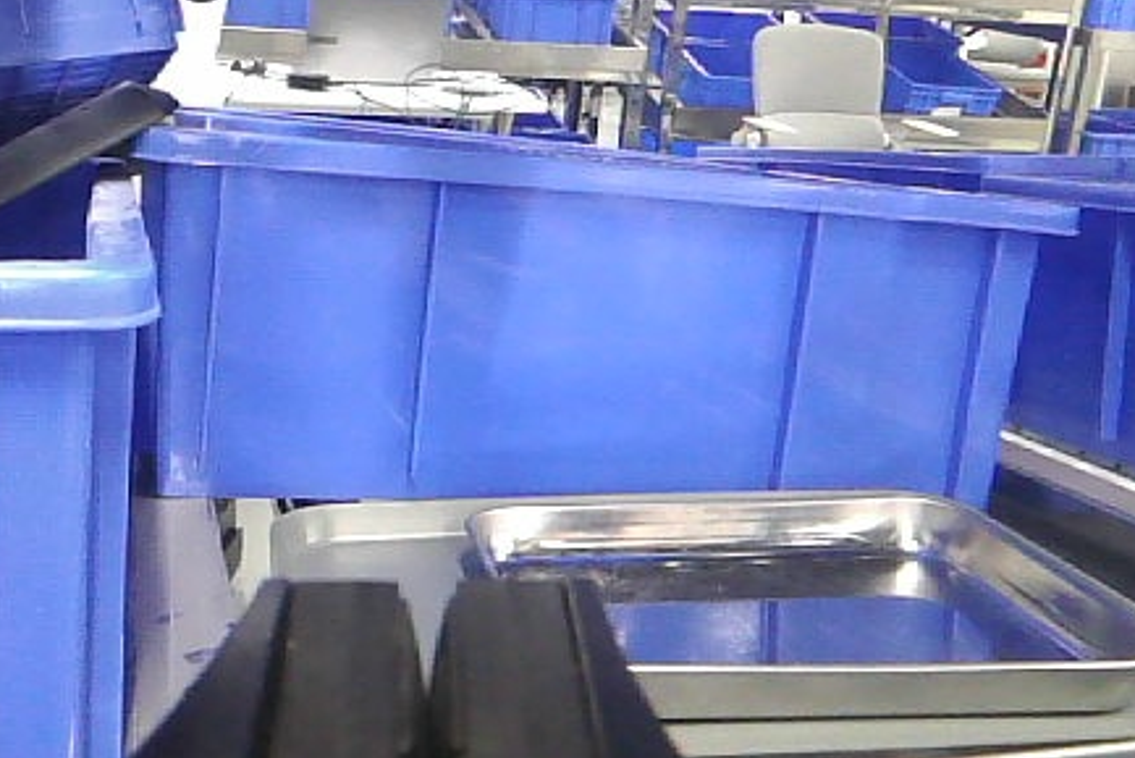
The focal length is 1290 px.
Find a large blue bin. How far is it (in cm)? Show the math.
Location: (410, 313)
Edges: (599, 489), (606, 153)
Apparent size = √((606 - 599)² + (489 - 153)²) = 336 px
Real size ≈ 17.3 cm
Distance from the camera = focal length × real size / apparent size = 1290 × 17.3 / 336 = 66.4 cm
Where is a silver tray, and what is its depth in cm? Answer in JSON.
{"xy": [787, 607], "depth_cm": 59.4}
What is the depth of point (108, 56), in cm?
82.4
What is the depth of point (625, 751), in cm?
8.8
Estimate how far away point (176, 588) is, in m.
0.516
